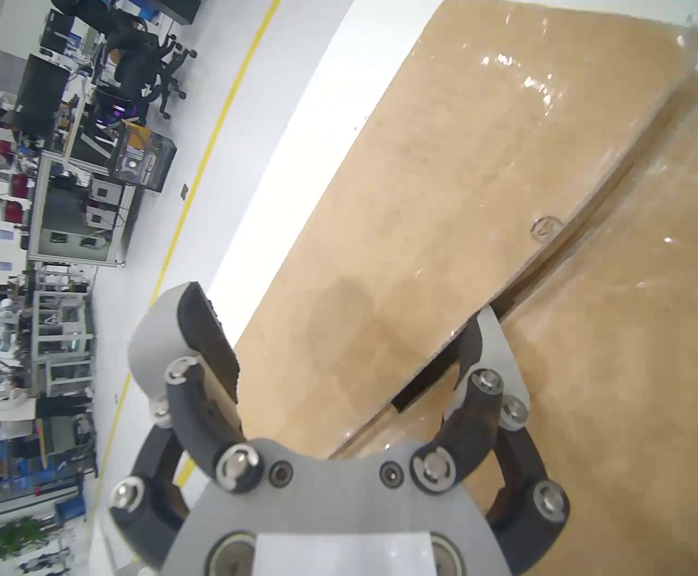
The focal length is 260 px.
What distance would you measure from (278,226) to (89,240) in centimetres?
367.2

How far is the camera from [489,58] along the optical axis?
0.366 ft

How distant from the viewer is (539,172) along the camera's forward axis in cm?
9.8

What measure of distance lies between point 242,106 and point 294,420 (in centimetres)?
218.5

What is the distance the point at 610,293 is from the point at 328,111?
42.7cm

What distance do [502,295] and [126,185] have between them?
3.70 metres

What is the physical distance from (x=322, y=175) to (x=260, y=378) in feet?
1.01

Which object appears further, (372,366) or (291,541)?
(372,366)

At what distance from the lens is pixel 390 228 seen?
0.14 meters

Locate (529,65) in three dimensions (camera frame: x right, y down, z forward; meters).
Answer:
(0.080, -0.096, 0.101)

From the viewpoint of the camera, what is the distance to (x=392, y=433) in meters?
0.13

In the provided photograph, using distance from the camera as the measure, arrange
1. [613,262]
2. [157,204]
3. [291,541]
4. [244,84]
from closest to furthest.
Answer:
1. [291,541]
2. [613,262]
3. [244,84]
4. [157,204]

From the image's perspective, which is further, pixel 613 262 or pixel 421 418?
pixel 421 418

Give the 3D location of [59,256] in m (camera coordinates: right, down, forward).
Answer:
(-3.094, -0.380, 2.670)

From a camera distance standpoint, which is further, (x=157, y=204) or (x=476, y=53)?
(x=157, y=204)

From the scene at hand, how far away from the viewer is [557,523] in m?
0.06

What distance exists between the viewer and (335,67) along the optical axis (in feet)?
1.27

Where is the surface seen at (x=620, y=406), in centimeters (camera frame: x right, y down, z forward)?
(9.8, 4.0, 8.3)

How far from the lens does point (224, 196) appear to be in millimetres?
1792

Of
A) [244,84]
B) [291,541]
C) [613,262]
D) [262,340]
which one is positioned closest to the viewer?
[291,541]

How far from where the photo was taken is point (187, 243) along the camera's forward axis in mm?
2083

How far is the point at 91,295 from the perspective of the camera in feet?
13.79

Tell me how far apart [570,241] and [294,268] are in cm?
14.8
